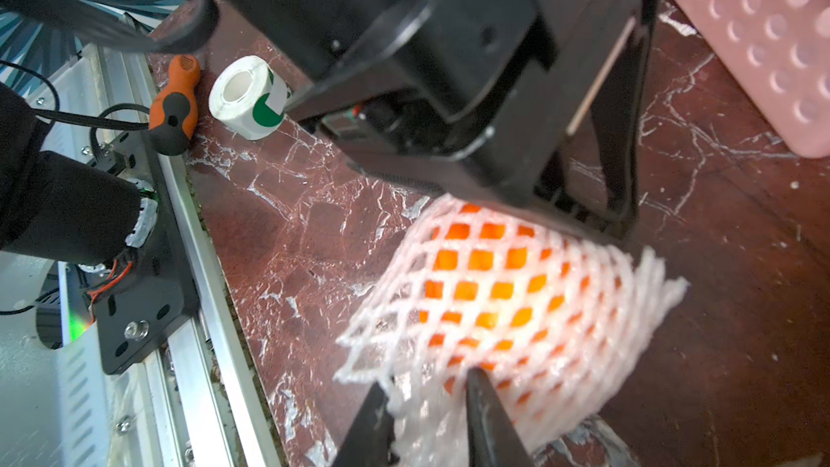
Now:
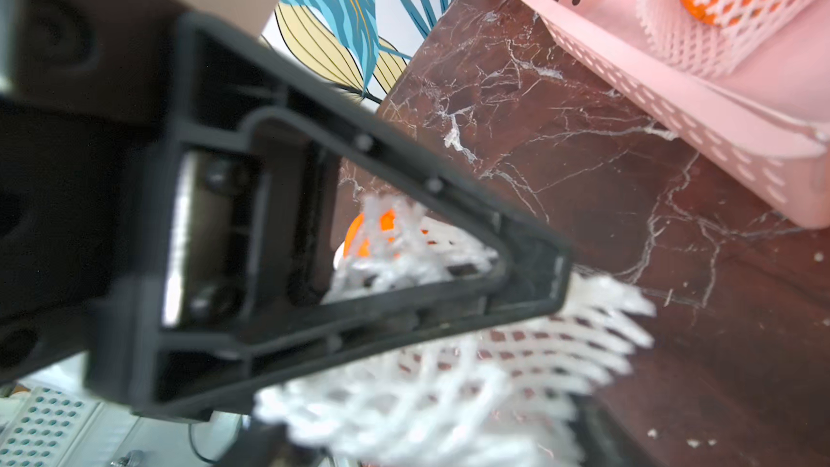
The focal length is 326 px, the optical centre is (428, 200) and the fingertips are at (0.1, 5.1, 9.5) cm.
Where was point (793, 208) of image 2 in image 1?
[804, 134]
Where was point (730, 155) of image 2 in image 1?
[780, 58]
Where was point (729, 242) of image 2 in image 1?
[716, 156]
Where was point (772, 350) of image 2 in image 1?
[728, 262]
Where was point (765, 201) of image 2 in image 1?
[768, 120]
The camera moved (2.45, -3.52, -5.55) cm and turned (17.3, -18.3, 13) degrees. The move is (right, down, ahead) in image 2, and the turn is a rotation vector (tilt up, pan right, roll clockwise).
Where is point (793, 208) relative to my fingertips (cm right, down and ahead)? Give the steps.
Same point in image 1: (804, 134)
Lens distortion: small
With the camera's turn undone = (804, 134) rotated by (-17.3, 18.3, -13) degrees = (1110, 81)
Disparity in x = 1110 - 793 = 317 px
Pixels from centre = 1110 - 428 = 682 px
Depth = (focal length * move right - pixels from centre * move ahead) / disparity = (326 * 2.45 - 682 * (-5.55)) / 317 = (798.7 - (-3785.1)) / 317 = 4583.8 / 317 = 14.5 cm
Right of the camera = (x - centre x) * depth / focal length = (793 - 428) * 14.5 / 326 = 16.2 cm
Down from the camera = (y - centre y) * depth / focal length = (208 - 200) * 14.5 / 326 = 0.4 cm
Offset = (right, down, depth) - fingertips = (16.2, 0.4, 14.5) - (0.1, 5.1, 9.5) = (16.1, -4.7, 5.0) cm
Between the fingers? no
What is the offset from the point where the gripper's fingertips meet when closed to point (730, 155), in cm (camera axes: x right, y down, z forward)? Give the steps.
Same point in image 1: (780, 58)
Lens distortion: small
With the camera's turn undone = (780, 58) rotated by (-17.3, 18.3, -13) degrees = (976, 11)
Disparity in x = 976 - 730 = 246 px
Pixels from centre = 976 - 428 = 548 px
Depth = (focal length * move right - pixels from centre * move ahead) / disparity = (326 * 2.45 - 548 * (-5.55)) / 246 = (798.7 - (-3041.4)) / 246 = 3840.1 / 246 = 15.6 cm
Right of the camera: about 14.5 cm
Down from the camera: about -2.0 cm
Offset = (right, down, depth) - fingertips = (14.5, -2.0, 15.6) - (0.1, 5.1, 9.5) = (14.4, -7.1, 6.1) cm
Between the fingers? no
